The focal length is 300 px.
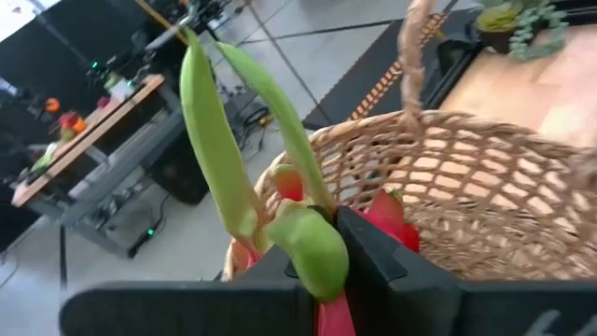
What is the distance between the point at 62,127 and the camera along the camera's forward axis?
83.42 inches

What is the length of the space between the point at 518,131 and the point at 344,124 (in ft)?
0.400

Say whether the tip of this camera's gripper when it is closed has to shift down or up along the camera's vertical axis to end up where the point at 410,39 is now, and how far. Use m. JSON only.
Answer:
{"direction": "up", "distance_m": 0.098}

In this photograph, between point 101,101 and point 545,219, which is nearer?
point 545,219

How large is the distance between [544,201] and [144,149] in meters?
2.406

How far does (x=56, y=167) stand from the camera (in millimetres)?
1929

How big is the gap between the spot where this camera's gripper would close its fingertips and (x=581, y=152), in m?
0.168

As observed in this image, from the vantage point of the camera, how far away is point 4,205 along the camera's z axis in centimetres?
334.9

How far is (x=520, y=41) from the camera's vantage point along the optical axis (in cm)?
50.1

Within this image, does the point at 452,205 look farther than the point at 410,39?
Yes

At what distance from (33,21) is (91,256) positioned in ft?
6.092

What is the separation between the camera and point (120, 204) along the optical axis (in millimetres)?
2399

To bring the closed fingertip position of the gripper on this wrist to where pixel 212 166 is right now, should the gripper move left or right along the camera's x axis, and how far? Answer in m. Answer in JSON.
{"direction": "left", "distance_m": 0.038}

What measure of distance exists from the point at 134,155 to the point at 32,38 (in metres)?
1.059

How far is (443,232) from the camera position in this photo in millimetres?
361

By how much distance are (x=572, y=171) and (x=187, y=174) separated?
2.254 metres

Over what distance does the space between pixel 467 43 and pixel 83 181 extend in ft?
9.151

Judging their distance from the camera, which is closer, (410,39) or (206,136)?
(206,136)

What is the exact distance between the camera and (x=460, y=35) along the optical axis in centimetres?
60.8

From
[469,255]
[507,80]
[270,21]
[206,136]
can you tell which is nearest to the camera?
[206,136]

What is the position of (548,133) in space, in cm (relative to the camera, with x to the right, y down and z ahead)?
(34.0, -5.1, 41.0)

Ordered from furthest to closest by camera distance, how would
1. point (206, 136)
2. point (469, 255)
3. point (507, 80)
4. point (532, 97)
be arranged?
point (507, 80), point (532, 97), point (469, 255), point (206, 136)

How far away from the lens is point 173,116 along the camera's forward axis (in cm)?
245.2

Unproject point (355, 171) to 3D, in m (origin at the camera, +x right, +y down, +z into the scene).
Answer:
(0.061, 0.000, 0.332)

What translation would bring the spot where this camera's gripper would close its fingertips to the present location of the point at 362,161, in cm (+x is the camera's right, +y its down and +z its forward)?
(5.5, -3.0, 20.8)

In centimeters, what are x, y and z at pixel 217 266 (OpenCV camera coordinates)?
(-49.1, 56.5, 178.2)

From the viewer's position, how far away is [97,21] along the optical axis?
2.209 m
